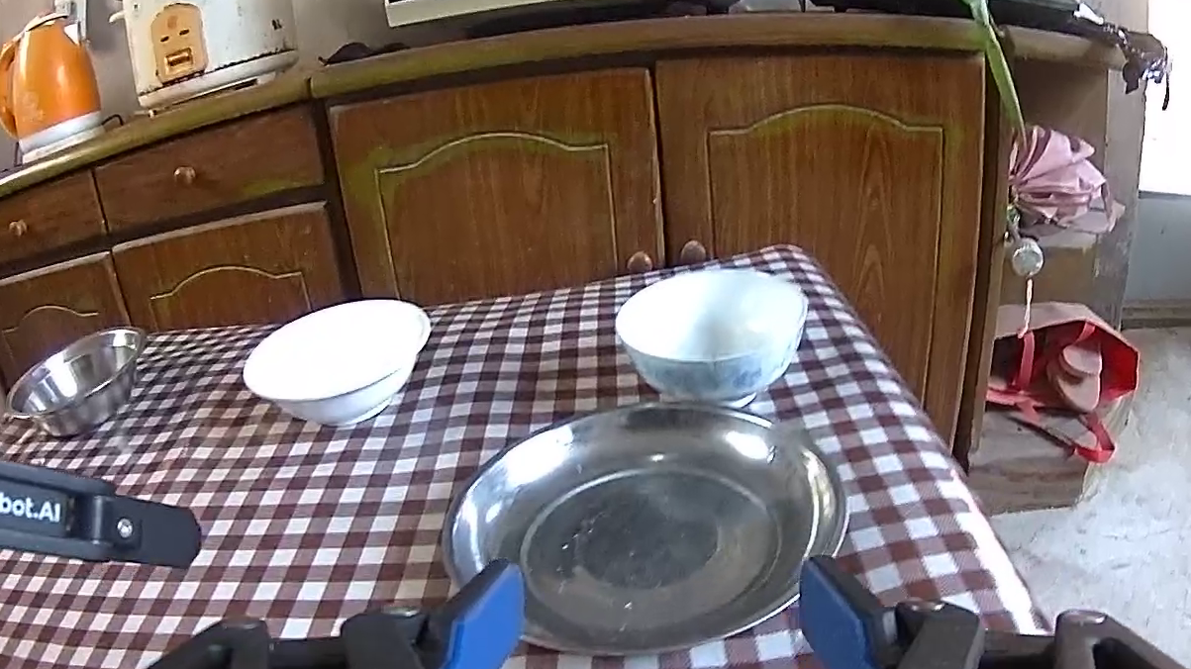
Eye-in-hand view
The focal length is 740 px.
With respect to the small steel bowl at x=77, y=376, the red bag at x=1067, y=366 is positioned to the right in the frame.
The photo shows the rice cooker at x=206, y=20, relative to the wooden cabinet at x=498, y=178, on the left.
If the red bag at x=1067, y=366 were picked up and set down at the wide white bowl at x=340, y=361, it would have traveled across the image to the left.
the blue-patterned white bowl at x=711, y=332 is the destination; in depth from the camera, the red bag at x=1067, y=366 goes closer
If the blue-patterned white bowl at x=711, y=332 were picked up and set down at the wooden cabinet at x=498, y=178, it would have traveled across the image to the left.
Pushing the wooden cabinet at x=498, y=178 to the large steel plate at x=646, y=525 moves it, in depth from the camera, closer
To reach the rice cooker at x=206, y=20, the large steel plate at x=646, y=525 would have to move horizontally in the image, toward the left.
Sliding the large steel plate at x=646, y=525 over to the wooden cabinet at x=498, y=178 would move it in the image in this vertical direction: up.
